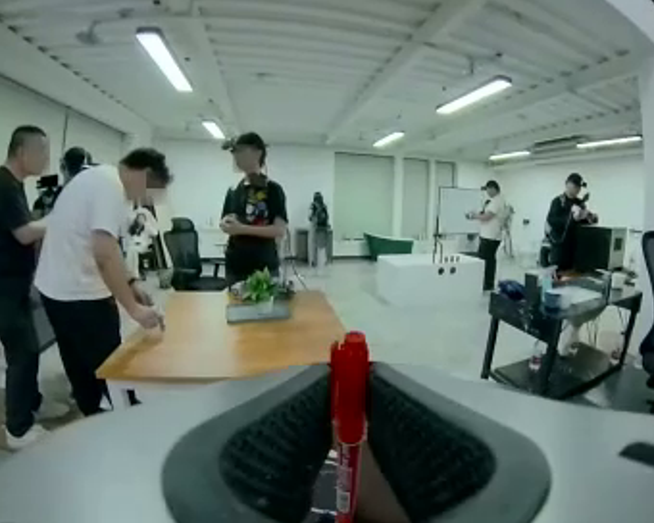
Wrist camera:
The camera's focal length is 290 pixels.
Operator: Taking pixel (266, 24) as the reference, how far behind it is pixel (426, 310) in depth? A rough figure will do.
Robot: The gap is 178 centimetres.
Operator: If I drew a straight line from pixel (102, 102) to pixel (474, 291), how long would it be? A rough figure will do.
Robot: 652 centimetres or so.
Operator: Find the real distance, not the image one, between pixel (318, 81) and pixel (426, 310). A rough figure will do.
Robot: Looks like 347 centimetres.
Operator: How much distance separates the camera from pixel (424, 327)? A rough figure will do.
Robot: Pixel (424, 327) sits about 335 centimetres away.
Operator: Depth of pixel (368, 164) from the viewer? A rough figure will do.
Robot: 539 centimetres, roughly.
